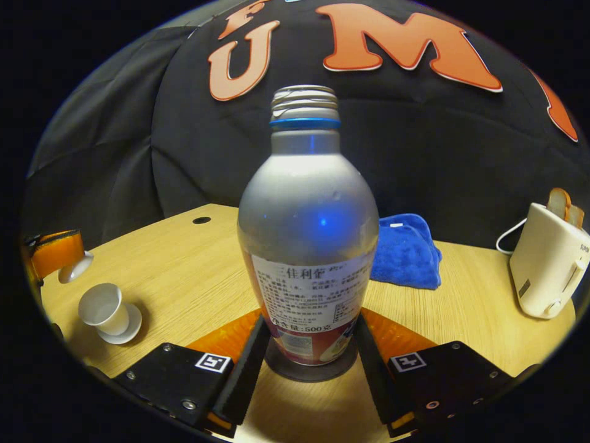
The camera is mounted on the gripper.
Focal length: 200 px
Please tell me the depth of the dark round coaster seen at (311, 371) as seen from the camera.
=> 4.8 inches
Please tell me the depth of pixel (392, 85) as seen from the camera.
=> 10.2 inches
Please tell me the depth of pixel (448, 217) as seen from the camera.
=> 13.0 inches
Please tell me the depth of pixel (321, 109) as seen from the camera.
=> 2.7 inches
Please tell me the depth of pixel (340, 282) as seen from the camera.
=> 3.0 inches
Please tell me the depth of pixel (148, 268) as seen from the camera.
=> 11.4 inches
